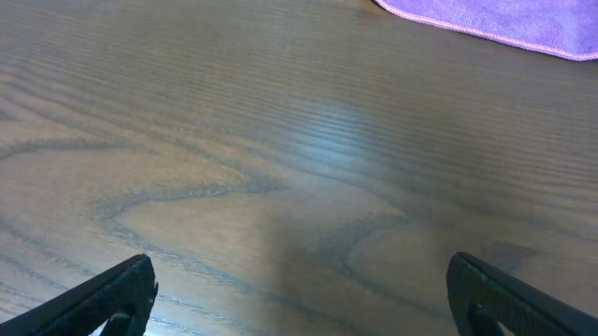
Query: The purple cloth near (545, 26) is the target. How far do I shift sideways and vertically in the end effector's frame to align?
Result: To center the purple cloth near (545, 26) on the tool axis, the gripper moves 20.5cm to the right and 7.4cm up.
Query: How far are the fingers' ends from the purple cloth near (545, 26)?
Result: The separation between the fingertips and the purple cloth measures 29.9cm.
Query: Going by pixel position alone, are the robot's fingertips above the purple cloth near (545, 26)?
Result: No.
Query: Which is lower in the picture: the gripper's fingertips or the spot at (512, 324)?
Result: In the picture, the spot at (512, 324) appears lower than the gripper's fingertips.
